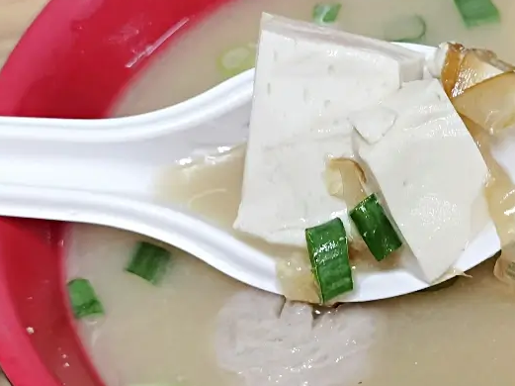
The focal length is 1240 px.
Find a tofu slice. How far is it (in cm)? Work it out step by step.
Location: (306, 120)
Opposite edges: (262, 238), (341, 31)
Apparent size = sqrt((341 - 262)^2 + (238 - 31)^2) = 222 px
Physical size ≈ 3.4 cm
Depth = focal length * physical size / apparent size = 1240 * 3.4 / 222 = 19.0 cm
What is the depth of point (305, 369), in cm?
19.0
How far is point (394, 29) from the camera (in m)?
0.231
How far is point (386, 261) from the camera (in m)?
0.193
